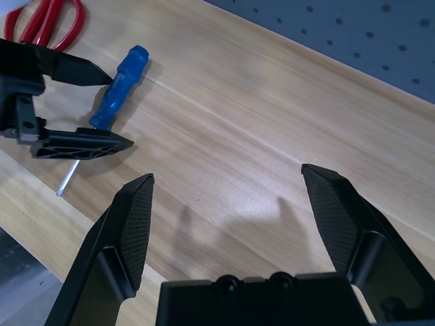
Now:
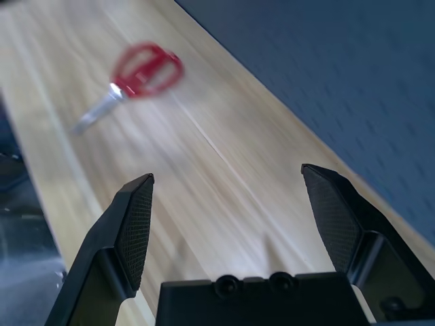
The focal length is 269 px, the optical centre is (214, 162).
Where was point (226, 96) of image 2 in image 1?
[148, 21]
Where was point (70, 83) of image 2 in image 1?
out of view
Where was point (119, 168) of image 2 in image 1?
hidden
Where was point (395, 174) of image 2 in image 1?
[358, 28]
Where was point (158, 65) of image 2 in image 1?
[54, 14]
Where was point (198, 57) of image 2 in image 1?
out of view
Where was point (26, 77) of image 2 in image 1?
out of view
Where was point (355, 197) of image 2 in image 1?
on the gripper
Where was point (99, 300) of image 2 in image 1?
on the gripper
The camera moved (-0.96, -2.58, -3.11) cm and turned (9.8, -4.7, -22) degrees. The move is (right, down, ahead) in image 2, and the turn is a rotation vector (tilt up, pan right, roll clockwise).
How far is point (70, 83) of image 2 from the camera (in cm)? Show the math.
Match in image 1: out of view, so can't triangulate
Estimated depth ≈ 34.9 cm
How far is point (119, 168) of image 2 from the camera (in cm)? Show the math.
Match in image 1: hidden, so can't triangulate
Estimated depth ≈ 29.6 cm
